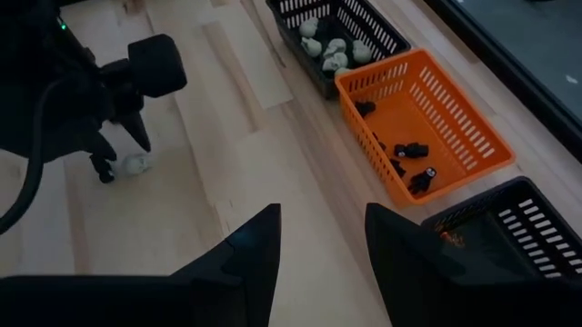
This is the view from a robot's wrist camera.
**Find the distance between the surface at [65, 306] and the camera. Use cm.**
3.7 centimetres

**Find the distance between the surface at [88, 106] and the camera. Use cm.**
20.1 centimetres

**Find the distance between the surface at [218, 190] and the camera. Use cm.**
31.6 centimetres

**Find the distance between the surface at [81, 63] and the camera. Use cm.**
22.6 centimetres

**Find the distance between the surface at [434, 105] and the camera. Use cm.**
33.1 centimetres

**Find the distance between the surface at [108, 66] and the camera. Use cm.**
25.5 centimetres

